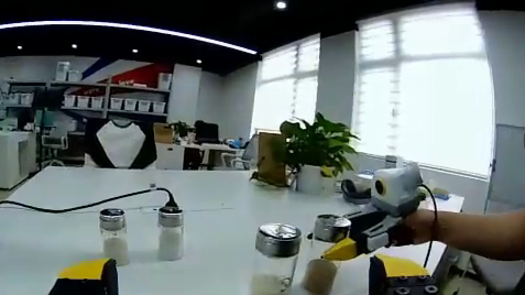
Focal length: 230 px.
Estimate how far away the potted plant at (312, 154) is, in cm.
104.7
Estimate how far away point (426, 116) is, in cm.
175.7
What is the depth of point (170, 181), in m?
0.96
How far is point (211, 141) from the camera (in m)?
3.58
